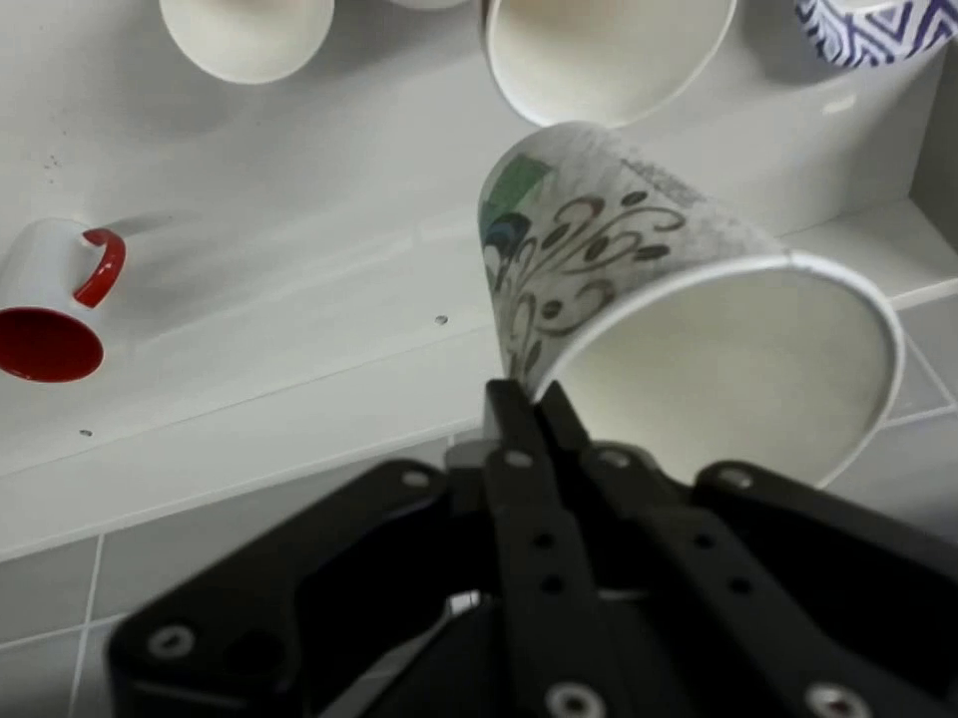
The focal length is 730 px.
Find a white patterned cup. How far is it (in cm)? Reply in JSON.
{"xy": [717, 342], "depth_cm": 20.2}
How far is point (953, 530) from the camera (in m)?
0.532
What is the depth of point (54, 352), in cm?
58.4
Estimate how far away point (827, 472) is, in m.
0.181
